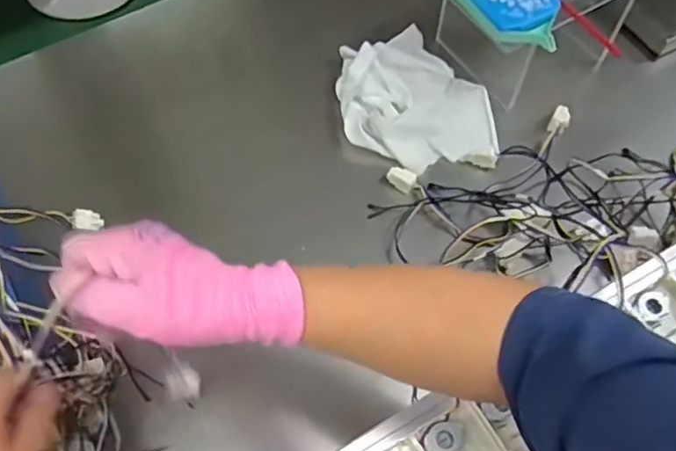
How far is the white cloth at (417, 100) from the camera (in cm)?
75.7
